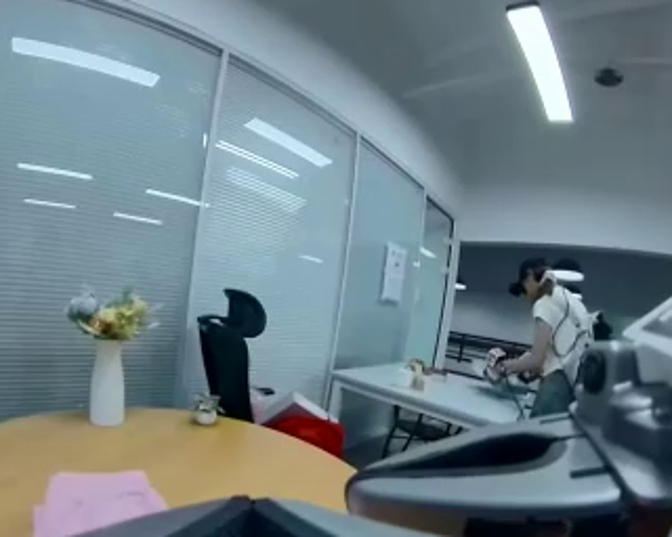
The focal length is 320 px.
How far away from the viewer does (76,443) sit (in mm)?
476

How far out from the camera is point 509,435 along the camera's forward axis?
0.132 meters

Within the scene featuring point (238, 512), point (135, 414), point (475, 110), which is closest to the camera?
point (238, 512)

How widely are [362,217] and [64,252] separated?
1921mm

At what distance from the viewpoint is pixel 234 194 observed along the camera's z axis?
1545mm

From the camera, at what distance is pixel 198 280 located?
137.7cm

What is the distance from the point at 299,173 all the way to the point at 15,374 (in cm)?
176.4

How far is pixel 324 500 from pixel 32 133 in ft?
4.952

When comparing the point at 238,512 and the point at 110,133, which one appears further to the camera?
the point at 110,133

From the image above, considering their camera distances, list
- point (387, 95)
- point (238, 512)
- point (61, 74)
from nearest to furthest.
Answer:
point (238, 512) → point (61, 74) → point (387, 95)

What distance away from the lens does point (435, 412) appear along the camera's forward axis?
1.420 m

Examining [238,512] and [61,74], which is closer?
[238,512]

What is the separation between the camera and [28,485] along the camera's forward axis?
0.288 metres

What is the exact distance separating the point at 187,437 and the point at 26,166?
44.72 inches

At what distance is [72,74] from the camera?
3.092 feet

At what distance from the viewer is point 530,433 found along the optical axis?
12.5 cm

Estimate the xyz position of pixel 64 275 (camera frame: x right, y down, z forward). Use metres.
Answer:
(-0.999, -0.022, 0.918)

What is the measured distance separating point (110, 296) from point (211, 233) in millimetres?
557

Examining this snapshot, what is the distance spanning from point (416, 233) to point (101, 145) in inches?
104.57

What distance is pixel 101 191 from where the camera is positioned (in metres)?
1.047

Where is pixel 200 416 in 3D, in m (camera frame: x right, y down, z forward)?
(-0.366, 0.407, 0.754)

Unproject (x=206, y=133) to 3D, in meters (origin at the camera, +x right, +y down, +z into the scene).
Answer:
(-0.581, -0.676, 1.431)
